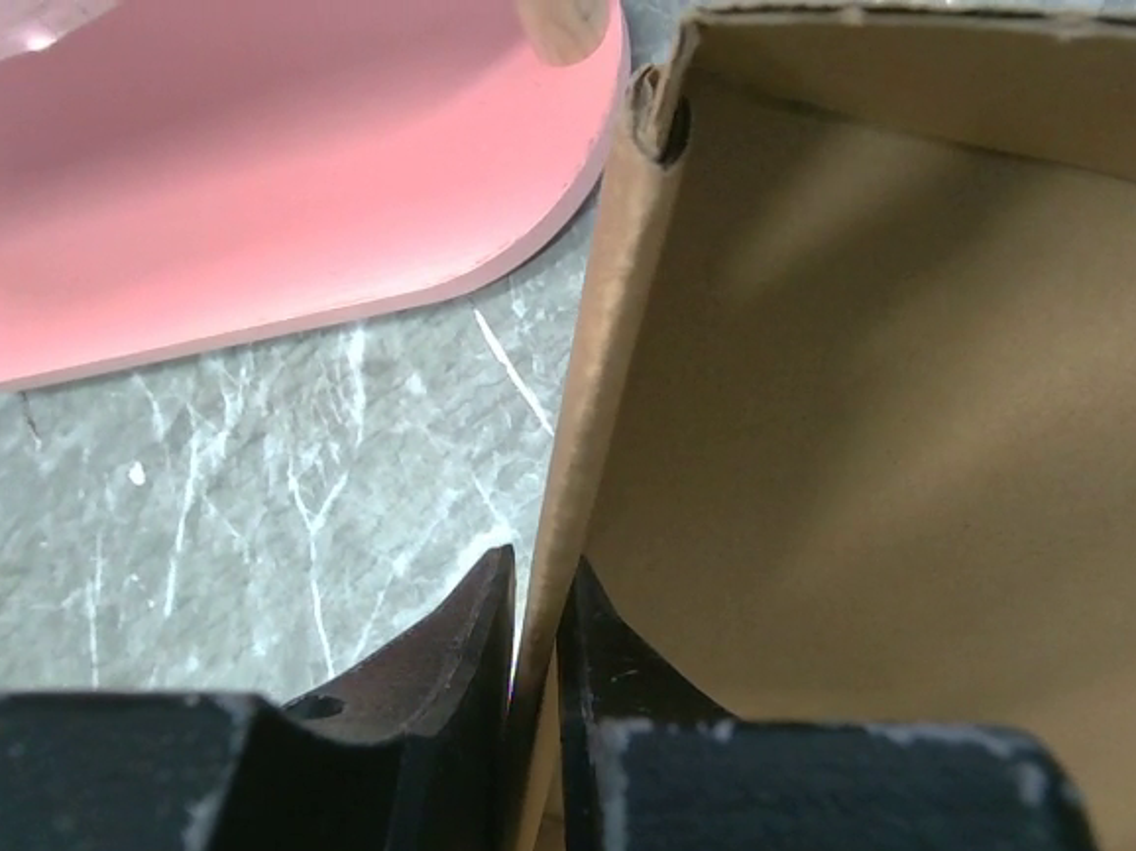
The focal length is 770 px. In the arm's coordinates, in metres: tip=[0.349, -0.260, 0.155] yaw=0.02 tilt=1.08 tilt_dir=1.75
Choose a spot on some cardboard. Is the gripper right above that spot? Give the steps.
Cardboard: pixel (877, 451)
Going straight down, the gripper lands at: (659, 590)
Gap right in the image ≈ 0.066 m
Gap up in the image ≈ 0.026 m
Image right, in the arm's axes = (cos(yaw), sin(yaw)) = (cos(0.02), sin(0.02)) = (1.000, 0.020)
Image up, in the arm's axes = (-sin(yaw), cos(yaw)) = (-0.020, 1.000)
Move = gap right × image right + gap up × image up = 0.066 × (1.000, 0.020) + 0.026 × (-0.020, 1.000) = (0.065, 0.027) m
New position = tip + move = (0.349, -0.260) + (0.065, 0.027) = (0.414, -0.233) m
Length of the move = √(0.065² + 0.027²) = 0.070 m
Lined up (within 0.02 m)? 0.070 ≥ 0.02, so no
